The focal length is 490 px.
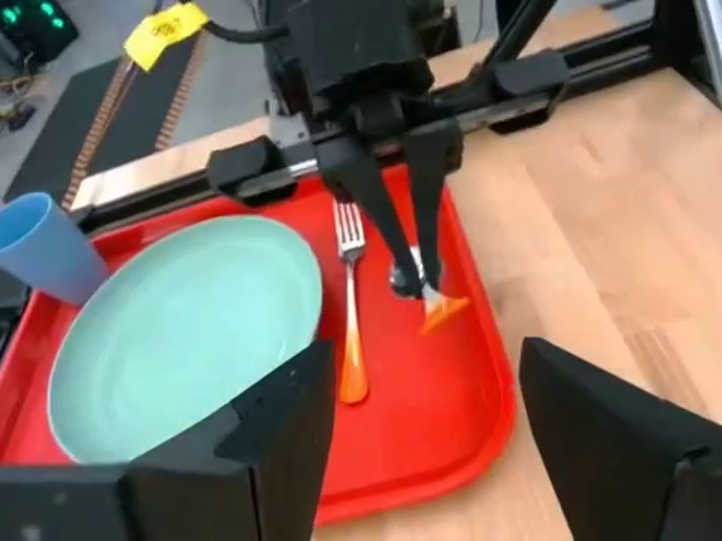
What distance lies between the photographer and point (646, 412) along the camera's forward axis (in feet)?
0.216

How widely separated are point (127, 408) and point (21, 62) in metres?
4.568

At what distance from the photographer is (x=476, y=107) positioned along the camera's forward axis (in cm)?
24.2

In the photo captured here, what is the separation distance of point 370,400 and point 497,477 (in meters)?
0.104

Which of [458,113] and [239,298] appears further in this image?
[239,298]

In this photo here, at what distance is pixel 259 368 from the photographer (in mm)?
397

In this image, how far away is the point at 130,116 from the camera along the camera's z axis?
9.646 ft

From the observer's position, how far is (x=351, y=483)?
1.068 feet

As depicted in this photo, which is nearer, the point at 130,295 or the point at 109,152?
the point at 130,295

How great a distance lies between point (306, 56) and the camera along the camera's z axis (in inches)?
7.74

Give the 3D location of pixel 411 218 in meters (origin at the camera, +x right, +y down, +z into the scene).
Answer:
(0.049, -0.050, 0.466)

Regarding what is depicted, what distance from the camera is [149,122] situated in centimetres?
280.5

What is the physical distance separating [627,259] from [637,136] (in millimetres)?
151

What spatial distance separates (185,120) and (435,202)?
108.02 inches

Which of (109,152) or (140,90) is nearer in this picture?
(109,152)

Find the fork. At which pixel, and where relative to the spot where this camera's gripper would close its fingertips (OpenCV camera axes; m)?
[348,308], offset (-0.026, 0.012, 0.305)

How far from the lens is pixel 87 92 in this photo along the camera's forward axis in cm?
339.1

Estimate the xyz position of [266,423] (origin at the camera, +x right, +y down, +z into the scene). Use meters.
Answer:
(-0.013, 0.021, 0.066)
